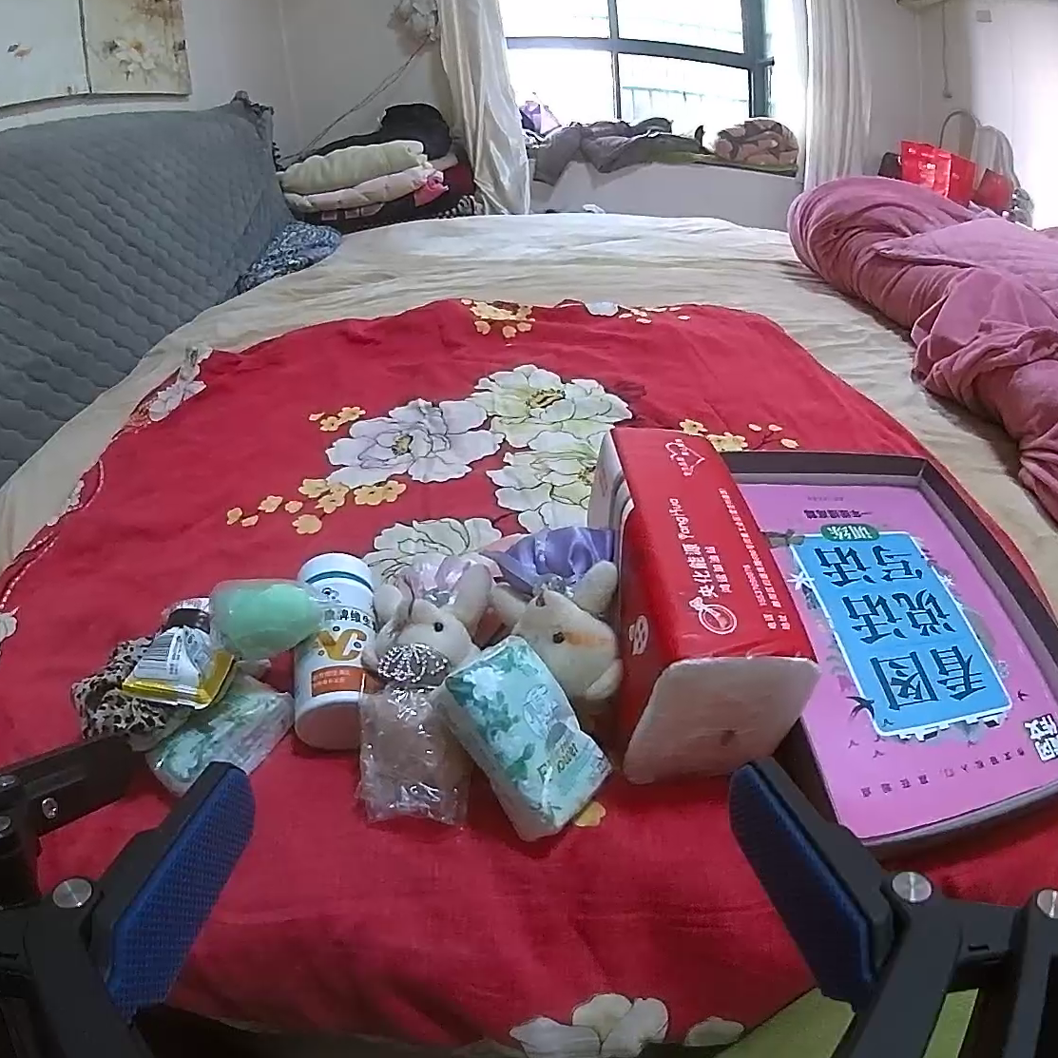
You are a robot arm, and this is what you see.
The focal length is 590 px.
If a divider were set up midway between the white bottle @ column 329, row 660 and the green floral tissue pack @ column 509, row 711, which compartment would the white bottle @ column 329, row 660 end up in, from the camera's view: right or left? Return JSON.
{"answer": "left"}
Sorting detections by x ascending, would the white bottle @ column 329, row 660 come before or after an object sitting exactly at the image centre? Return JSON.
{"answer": "before"}
